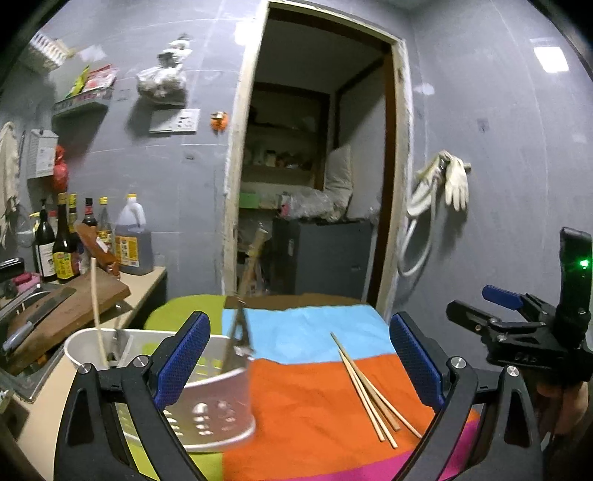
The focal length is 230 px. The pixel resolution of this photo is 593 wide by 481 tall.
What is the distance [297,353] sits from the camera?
1.151 feet

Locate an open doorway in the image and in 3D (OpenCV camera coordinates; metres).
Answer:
[315,167], at (0.164, -0.771, 2.019)

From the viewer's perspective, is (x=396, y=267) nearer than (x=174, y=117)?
No

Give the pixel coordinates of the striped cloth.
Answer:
(304, 400)

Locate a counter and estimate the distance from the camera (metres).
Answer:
(148,285), 0.535 metres

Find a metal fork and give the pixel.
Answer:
[239, 340]

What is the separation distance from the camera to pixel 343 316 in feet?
1.570

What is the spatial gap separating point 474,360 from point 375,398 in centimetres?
69.3

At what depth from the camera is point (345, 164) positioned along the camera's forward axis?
1.597 meters

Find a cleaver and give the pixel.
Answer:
[37, 318]

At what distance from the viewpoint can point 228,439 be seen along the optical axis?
166mm

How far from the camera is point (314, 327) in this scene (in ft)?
1.405

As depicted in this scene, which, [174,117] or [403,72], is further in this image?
[403,72]

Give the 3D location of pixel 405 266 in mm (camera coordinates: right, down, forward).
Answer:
(501, 80, 975)

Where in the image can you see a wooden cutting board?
(74, 307)

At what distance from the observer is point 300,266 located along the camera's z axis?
1222mm

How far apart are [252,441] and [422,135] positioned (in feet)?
3.928

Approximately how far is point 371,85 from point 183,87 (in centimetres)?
132.9

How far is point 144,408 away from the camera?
0.141 ft

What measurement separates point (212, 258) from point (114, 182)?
464mm

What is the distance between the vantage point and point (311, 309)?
49.3 cm

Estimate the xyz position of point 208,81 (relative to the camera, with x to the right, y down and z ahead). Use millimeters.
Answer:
(-310, -583, 585)

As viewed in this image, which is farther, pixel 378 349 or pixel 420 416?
pixel 378 349
